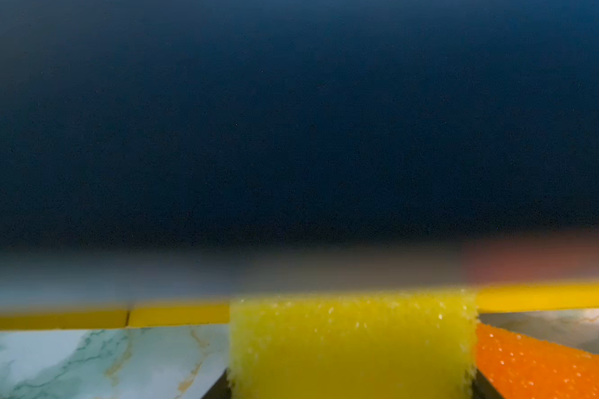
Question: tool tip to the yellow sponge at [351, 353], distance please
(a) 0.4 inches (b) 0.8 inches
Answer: b

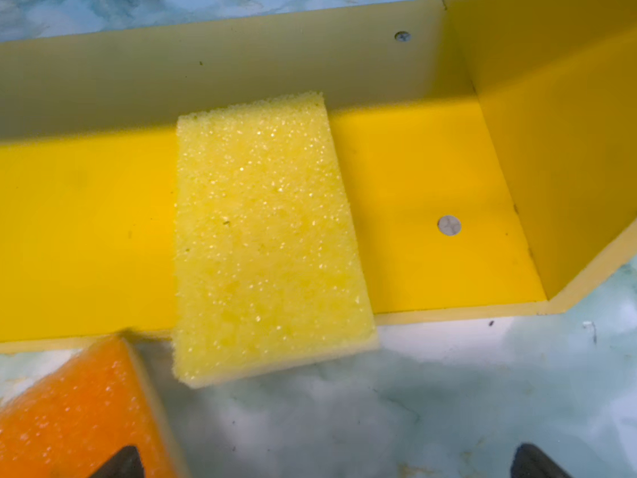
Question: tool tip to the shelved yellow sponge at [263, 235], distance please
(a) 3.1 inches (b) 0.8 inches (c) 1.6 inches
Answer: a

